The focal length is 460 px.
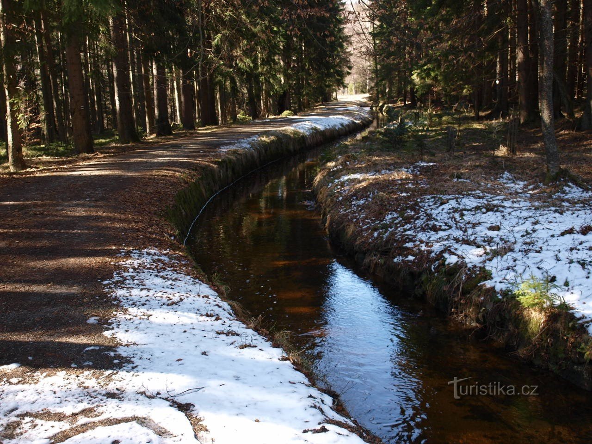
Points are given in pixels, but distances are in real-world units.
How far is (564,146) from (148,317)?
1334 cm

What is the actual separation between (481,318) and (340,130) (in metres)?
25.8

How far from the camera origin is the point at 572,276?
6.31 metres

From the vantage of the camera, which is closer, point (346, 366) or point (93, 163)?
point (346, 366)

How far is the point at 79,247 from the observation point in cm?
764

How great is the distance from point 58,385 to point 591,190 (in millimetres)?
9754

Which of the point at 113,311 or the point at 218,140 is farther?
the point at 218,140

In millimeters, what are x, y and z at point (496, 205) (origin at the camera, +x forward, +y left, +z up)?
(8984, -3936, 332)

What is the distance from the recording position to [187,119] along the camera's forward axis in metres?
24.0

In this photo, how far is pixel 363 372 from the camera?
19.2 feet

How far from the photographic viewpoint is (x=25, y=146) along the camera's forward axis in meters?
20.5

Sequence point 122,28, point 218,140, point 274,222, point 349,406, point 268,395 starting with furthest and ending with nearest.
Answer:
point 218,140 > point 122,28 > point 274,222 > point 349,406 > point 268,395

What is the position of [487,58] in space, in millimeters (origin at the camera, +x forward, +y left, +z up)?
(19141, -8016, 6853)

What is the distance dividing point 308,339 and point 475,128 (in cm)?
1643

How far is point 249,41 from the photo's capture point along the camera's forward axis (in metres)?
11.1

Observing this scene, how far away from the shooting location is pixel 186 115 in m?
24.0

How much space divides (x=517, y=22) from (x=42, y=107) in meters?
23.6

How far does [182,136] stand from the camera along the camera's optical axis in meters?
21.9

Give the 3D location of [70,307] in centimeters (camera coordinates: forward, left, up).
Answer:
(561, 277, -105)

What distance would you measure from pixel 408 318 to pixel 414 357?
1184 mm

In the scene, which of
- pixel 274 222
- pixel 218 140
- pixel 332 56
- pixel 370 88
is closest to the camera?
pixel 332 56

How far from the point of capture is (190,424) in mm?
3676
